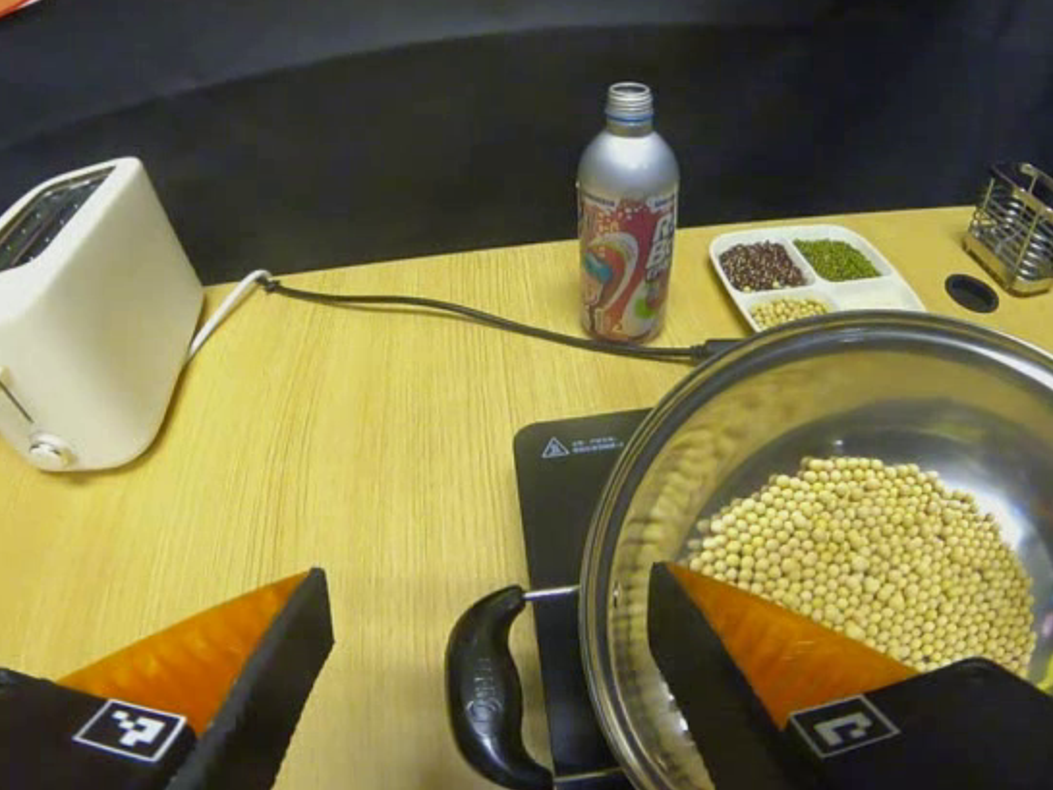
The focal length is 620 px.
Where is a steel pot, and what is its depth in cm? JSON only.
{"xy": [1005, 429], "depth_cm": 21.4}
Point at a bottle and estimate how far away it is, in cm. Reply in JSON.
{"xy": [628, 221], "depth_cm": 34.7}
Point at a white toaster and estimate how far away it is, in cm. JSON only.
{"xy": [62, 311], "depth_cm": 29.5}
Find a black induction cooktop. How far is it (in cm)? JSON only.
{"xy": [557, 468], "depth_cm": 28.8}
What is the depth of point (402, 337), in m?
0.451
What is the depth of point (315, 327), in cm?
47.1
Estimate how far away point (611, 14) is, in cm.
50.2
